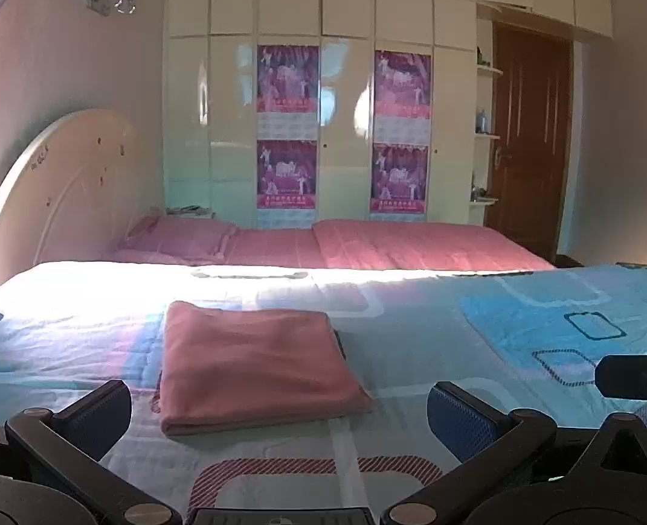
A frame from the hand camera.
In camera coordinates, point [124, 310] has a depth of 0.7 m.
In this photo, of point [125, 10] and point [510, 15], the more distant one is point [510, 15].
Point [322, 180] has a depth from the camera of 3.0 m.
